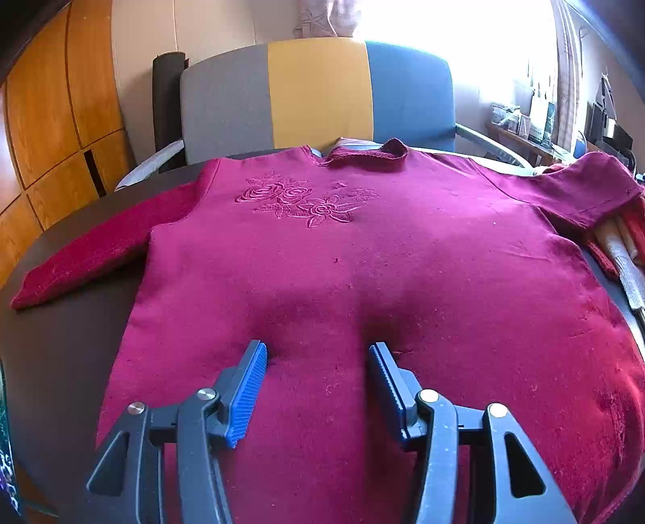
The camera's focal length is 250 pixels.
| depth of point x=386, y=446 (inches) | 3.1 |
| depth reading for point x=226, y=363 (inches) | 4.3 |
| camera-nearest of point x=273, y=389 and point x=324, y=449 | point x=324, y=449 |
| depth to point x=146, y=223 (inches) | 9.0 |
| closer to camera (point x=124, y=312 vs point x=132, y=375) | point x=132, y=375 |
